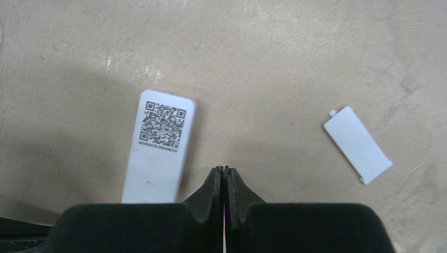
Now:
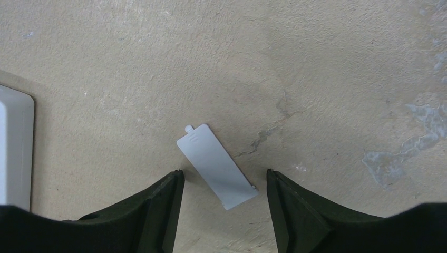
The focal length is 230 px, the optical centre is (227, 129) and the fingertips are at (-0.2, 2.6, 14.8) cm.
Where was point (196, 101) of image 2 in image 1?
[338, 88]
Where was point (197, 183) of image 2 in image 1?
[337, 162]
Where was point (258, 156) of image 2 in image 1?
[388, 130]
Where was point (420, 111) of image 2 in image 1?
out of view
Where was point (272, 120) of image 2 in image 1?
[397, 97]
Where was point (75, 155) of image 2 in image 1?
[225, 153]
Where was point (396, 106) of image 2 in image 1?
out of view
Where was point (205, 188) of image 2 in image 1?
[345, 166]
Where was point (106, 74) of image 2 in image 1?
[263, 73]
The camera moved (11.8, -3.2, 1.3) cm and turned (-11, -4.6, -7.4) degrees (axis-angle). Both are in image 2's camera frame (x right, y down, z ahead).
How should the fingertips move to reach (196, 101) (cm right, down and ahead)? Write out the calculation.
Match in image 1: (338, 88)
Lens distortion: small
With the camera's turn undone = (338, 88) rotated by (11, 4.6, 7.4) degrees = (376, 55)
Shift in x = 376 - 196 = 180 px
Pixels from centre = 376 - 227 = 149 px
Depth = (focal length * move right - pixels from centre * move ahead) / shift = (230 * 11.8 - 149 * 1.3) / 180 = (2714 - 193.7) / 180 = 2520.3 / 180 = 14.0 cm
Right of the camera = (x - centre x) * depth / focal length = (196 - 227) * 14.0 / 230 = -1.9 cm
Down from the camera = (y - centre y) * depth / focal length = (101 - 129) * 14.0 / 230 = -1.7 cm
From the fingertips = (right, down, depth) - fingertips = (-1.9, -1.7, 14.0) - (-0.2, 2.6, 14.8) = (-1.7, -4.3, -0.8) cm
Between the fingers? no
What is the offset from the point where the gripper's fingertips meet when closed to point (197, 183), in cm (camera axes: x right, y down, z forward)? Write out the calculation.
Match in image 1: (337, 162)
Lens distortion: small
With the camera's turn undone = (337, 162) rotated by (11, 4.6, 7.4) degrees = (356, 134)
Shift in x = 356 - 197 = 159 px
Pixels from centre = 356 - 227 = 129 px
Depth = (focal length * move right - pixels from centre * move ahead) / shift = (230 * 11.8 - 129 * 1.3) / 159 = (2714 - 167.7) / 159 = 2546.3 / 159 = 16.0 cm
Right of the camera = (x - centre x) * depth / focal length = (197 - 227) * 16.0 / 230 = -2.1 cm
Down from the camera = (y - centre y) * depth / focal length = (183 - 129) * 16.0 / 230 = 3.8 cm
From the fingertips = (right, down, depth) - fingertips = (-2.1, 3.8, 16.0) - (-0.2, 2.6, 14.8) = (-1.9, 1.2, 1.2) cm
Between the fingers? maybe
